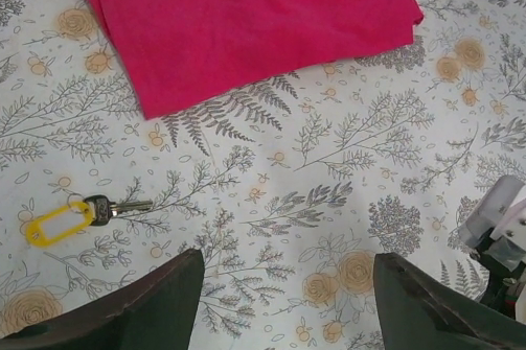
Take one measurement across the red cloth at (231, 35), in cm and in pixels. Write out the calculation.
Real size ≈ 29.1 cm
Edges: (108, 35), (412, 35)
Apparent size = 412 - 108 = 304 px
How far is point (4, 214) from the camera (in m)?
0.300
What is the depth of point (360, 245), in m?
0.376
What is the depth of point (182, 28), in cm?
34.6
